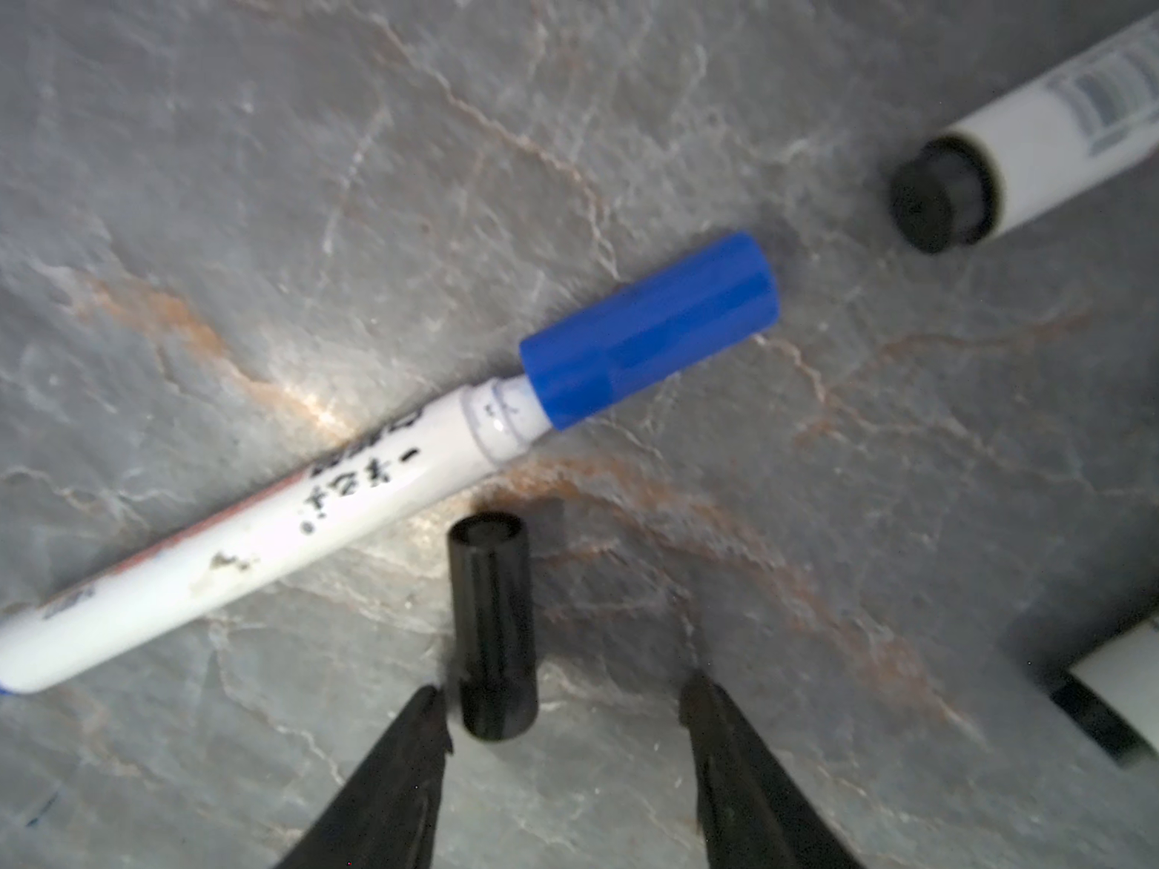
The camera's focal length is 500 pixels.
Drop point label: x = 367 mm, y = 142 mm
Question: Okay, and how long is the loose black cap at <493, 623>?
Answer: 37 millimetres, roughly.

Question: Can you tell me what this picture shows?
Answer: A robot gripper's dark fingers reach in over a gray veined surface holding a blue-capped white marker, a loose black cap and parts of other white and black objects.

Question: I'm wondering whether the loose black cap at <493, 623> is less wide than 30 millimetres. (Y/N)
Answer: Y

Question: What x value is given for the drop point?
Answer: The drop point's x value is 367 mm.

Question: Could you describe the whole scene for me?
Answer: A white marker with a blue cap lies diagonally across a gray, marble-like surface with white and rusty-orange veins. A black cap lies just below it, near two dark gripper fingers at the bottom edge. At the right, two white objects with black ends are partly cut off by the frame.

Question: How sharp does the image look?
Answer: Somewhat soft and slightly blurry.

